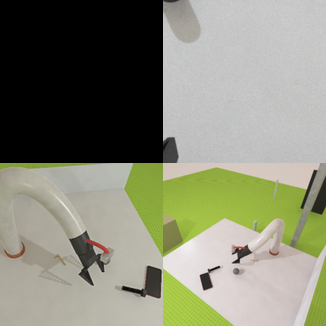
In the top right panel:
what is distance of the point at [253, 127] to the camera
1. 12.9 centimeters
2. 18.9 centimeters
2

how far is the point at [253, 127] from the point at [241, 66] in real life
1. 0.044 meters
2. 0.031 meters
1

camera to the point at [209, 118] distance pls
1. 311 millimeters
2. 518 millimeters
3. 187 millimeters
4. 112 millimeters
3

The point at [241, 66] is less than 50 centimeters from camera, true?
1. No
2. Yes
2

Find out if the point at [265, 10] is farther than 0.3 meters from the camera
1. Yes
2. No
2

